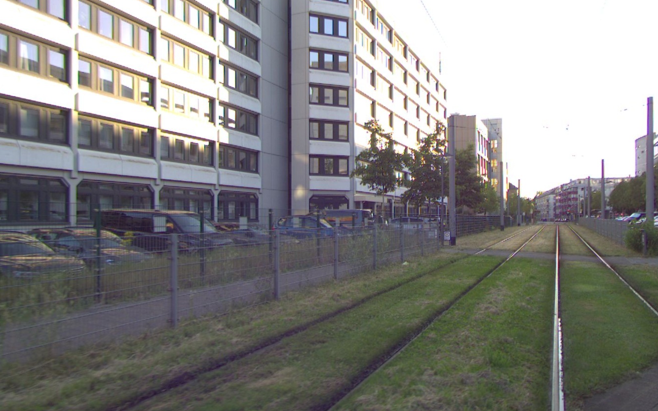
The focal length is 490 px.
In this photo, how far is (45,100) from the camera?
2535cm

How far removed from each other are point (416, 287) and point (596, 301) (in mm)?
3176

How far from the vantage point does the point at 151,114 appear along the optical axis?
104ft

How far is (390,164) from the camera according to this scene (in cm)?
2444

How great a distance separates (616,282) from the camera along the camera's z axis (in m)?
10.2

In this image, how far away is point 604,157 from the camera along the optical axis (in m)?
44.1

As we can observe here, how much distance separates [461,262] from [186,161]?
82.3ft

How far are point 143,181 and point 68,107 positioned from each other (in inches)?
248

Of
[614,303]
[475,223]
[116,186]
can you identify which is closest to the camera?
[614,303]

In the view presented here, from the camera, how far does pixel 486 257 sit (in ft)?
54.3

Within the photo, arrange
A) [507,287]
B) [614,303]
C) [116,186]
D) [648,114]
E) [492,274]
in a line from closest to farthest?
1. [614,303]
2. [507,287]
3. [492,274]
4. [648,114]
5. [116,186]

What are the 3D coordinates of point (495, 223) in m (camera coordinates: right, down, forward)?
(18.11, 1.84, 52.66)

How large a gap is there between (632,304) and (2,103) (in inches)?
1056

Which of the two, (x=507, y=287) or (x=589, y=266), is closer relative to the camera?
(x=507, y=287)

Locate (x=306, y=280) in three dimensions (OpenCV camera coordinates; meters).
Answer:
(-0.45, 1.51, 10.17)

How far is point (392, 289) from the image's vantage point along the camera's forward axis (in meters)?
9.49

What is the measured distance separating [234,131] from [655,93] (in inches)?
1128

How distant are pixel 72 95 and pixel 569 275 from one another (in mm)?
25848

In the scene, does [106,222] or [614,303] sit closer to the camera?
[614,303]

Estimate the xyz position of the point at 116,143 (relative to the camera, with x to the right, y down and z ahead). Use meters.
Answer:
(-12.64, -3.56, 29.74)

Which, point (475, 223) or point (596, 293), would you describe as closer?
point (596, 293)

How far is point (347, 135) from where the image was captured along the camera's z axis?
4620 cm

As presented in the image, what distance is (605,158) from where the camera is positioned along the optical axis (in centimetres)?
4390
